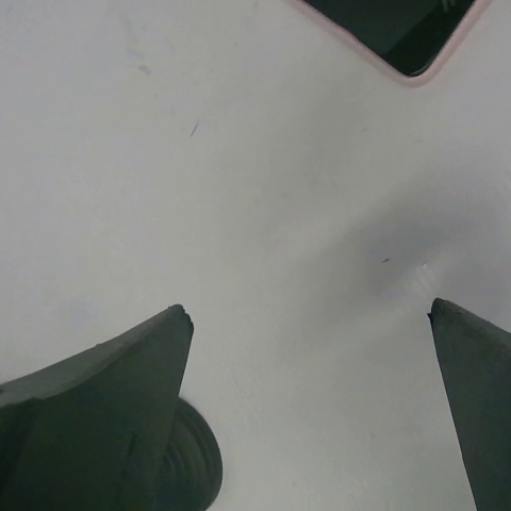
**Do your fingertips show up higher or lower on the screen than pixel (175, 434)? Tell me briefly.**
In the photo, the fingertips appear higher than pixel (175, 434).

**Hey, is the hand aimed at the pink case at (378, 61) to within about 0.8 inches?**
No.

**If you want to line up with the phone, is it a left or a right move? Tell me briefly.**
Looks like right.

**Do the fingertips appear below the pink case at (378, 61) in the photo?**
Yes.

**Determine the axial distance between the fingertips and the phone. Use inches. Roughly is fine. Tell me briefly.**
Something like 7 inches.

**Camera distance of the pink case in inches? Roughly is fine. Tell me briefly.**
It's about 10 inches away.

